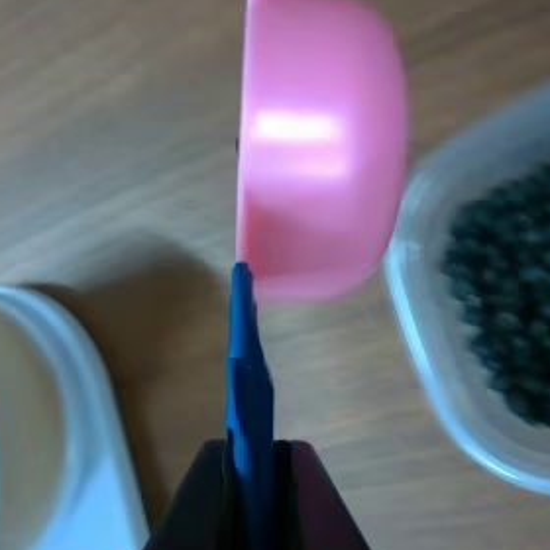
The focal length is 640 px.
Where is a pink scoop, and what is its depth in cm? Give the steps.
Location: (321, 171)
Edge pixels: (239, 139), (406, 148)
Size in the image = √((406 − 239)² + (148 − 139)²) = 167 px
True size ≈ 3.2 cm
Depth = focal length × true size ÷ size in the image = 640 × 3.2 ÷ 167 = 12.3 cm
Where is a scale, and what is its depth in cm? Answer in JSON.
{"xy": [95, 537], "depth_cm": 31.4}
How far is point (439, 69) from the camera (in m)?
0.277
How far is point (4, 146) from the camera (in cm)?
38.9
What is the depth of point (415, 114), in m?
0.281
